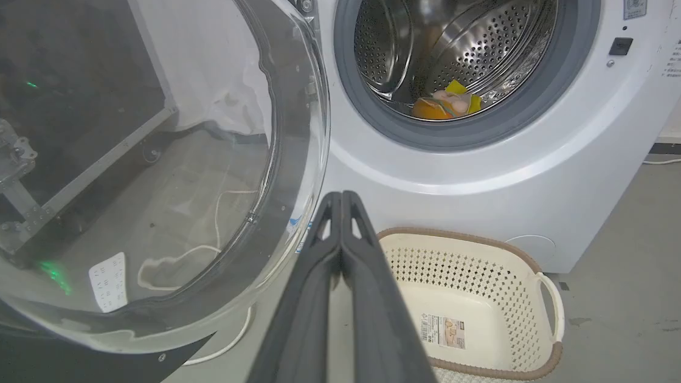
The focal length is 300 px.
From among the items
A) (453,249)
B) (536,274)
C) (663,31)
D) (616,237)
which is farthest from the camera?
(616,237)

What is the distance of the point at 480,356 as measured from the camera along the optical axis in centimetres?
53.7

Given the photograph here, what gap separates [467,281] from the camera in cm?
61.8

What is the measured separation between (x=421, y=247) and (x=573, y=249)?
298 millimetres

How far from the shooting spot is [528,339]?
1.570 feet

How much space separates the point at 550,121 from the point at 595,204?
187 millimetres

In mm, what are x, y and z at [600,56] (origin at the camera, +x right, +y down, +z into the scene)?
(347, -180, 370)

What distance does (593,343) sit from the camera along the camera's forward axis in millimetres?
537

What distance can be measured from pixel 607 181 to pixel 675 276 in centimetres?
40.6

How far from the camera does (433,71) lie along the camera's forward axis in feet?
2.565

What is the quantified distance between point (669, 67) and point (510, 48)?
0.359m

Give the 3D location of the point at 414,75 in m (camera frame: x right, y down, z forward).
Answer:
(0.203, -0.319, 0.803)

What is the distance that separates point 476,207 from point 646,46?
0.325m

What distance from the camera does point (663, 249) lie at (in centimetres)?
67.1

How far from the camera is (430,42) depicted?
738 millimetres

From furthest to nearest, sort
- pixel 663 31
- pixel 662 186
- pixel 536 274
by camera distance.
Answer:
pixel 662 186 > pixel 536 274 > pixel 663 31

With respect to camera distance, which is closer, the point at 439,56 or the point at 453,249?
the point at 453,249

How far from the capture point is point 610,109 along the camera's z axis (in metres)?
0.402

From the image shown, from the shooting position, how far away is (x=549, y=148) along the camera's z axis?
1.513 ft

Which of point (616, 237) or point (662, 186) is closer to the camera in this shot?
point (616, 237)

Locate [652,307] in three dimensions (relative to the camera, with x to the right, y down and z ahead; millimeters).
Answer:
(643, 240, 572)

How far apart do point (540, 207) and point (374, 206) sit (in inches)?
11.64

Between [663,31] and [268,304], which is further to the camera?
[268,304]
